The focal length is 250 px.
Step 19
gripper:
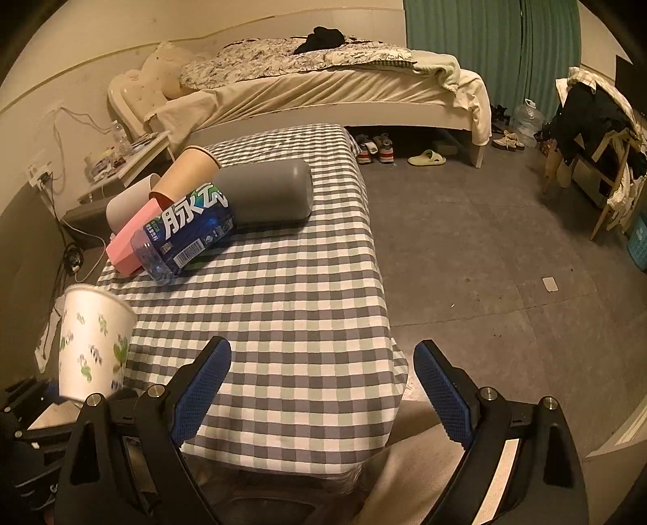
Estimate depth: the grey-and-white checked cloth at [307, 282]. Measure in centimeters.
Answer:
22.5
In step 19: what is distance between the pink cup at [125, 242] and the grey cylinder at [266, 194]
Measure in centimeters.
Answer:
18.9
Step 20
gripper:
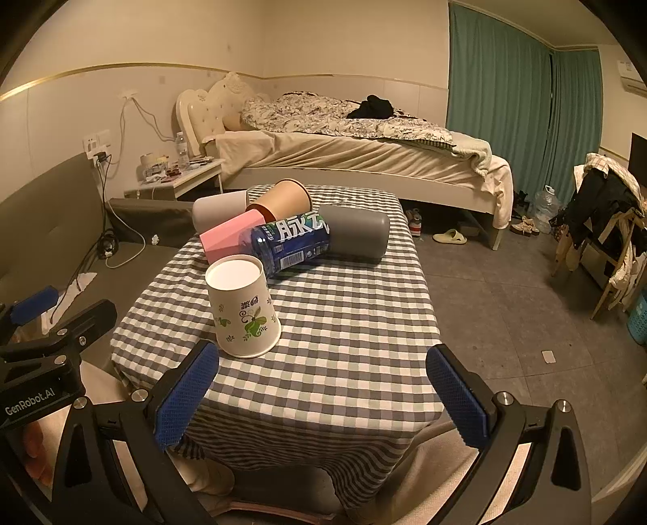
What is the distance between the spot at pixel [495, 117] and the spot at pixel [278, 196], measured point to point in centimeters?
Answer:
315.7
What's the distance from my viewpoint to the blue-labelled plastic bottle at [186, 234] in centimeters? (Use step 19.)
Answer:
21.7
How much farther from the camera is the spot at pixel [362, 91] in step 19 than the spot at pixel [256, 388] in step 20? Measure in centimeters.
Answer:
78.6
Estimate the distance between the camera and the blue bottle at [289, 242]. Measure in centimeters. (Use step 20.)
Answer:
30.2
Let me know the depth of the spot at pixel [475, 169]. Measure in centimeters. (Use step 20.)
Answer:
113.2
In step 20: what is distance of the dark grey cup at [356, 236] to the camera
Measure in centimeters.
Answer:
33.7
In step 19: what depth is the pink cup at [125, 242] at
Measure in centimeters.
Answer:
23.2
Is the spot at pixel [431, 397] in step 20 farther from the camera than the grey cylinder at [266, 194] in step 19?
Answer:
no
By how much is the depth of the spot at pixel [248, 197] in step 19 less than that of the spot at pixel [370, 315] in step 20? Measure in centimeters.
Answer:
3.9
